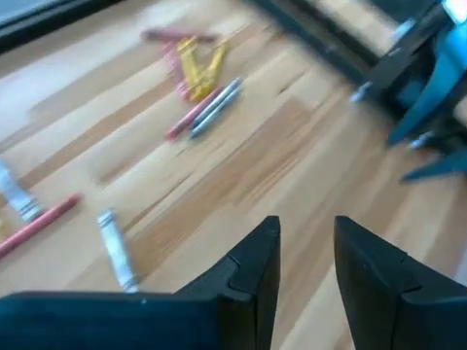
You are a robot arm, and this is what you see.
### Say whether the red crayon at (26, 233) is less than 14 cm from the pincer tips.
No.

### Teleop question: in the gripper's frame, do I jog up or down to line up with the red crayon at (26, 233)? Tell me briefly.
The gripper should go down.

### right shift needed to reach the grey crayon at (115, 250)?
No.

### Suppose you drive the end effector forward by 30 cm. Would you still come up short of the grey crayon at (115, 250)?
No.

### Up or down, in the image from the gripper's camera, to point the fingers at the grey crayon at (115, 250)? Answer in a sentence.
From the wrist cam's viewpoint, getting the tool on the grey crayon at (115, 250) means going down.

